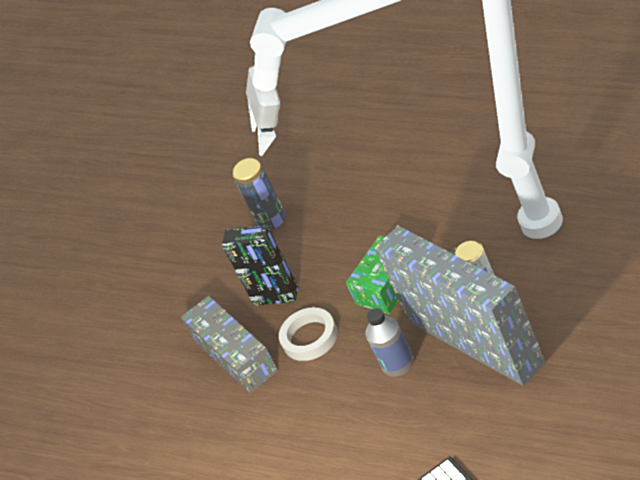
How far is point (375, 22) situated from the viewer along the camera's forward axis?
184.30 inches

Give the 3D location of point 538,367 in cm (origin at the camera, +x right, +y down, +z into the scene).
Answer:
(38.0, 22.2, 391.0)

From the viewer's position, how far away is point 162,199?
452.8 cm

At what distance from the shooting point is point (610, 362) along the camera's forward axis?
387.3 centimetres

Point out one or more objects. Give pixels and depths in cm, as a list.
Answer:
- box (461, 304): 383.8 cm
- bottle (388, 343): 394.8 cm

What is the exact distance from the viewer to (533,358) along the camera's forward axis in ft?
12.762

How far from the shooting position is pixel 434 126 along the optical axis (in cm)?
441.2

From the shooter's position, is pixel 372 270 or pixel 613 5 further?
pixel 613 5

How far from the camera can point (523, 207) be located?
4096 mm

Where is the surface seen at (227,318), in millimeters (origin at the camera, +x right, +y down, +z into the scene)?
(-170, 145, 4142)

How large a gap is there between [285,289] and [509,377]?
0.501m

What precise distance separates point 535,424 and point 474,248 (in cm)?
34.1

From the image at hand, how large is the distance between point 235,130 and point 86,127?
1.181 feet

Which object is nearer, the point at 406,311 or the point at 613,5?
the point at 406,311

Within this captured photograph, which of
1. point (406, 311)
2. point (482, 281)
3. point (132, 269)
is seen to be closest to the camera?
point (482, 281)

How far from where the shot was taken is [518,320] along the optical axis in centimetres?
381.9

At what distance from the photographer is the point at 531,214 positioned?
4095mm

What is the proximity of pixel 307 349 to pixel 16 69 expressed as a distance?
4.055ft
